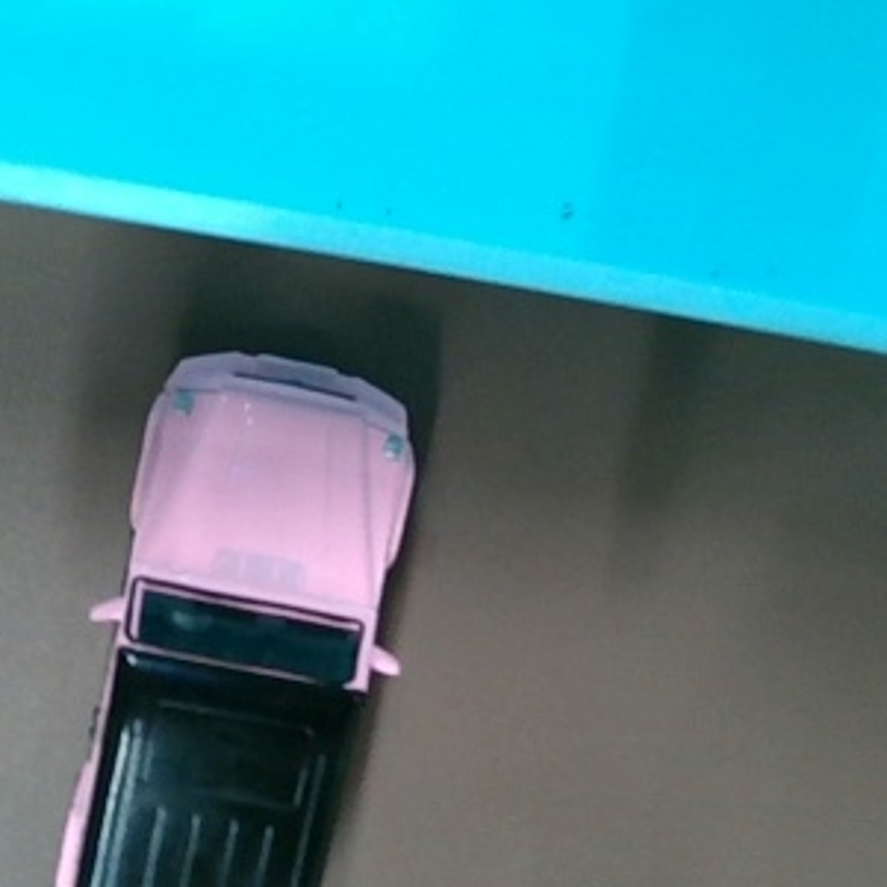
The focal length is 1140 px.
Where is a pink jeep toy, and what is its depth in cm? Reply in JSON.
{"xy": [272, 490], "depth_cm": 20.7}
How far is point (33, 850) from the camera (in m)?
0.248
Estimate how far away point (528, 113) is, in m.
0.227
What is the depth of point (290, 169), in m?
0.226
